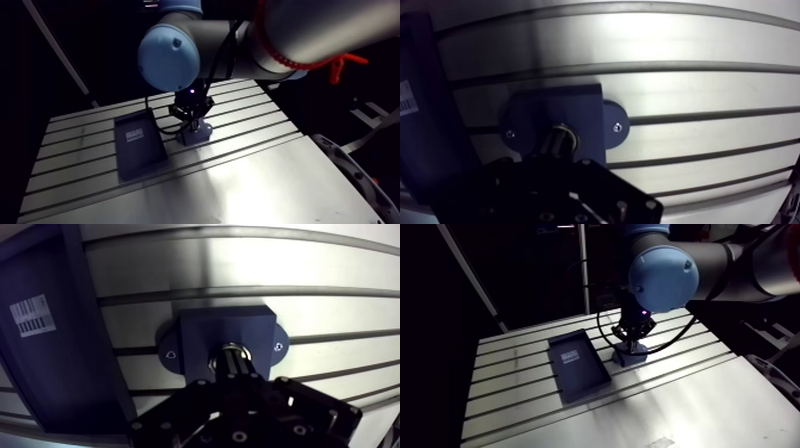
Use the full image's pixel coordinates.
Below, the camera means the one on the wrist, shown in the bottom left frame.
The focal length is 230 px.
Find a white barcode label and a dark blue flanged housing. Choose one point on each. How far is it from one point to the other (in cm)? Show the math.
White barcode label: at (33, 314), depth ~ 17.8 cm
Dark blue flanged housing: at (199, 334), depth ~ 17.5 cm
Offset across the image ~ 15.6 cm
Depth offset = 17.8 - 17.5 = 0.3 cm
Total distance = sqrt(offset across the image**2 + depth offset**2) = sqrt(15.6**2 + 0.3**2) = 15.6 cm
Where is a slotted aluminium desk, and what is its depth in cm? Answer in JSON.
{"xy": [238, 271], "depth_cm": 17.6}
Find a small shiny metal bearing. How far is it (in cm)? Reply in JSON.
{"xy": [235, 348], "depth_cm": 17.5}
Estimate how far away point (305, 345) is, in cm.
20.9
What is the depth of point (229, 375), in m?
0.137
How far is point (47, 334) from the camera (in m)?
0.188
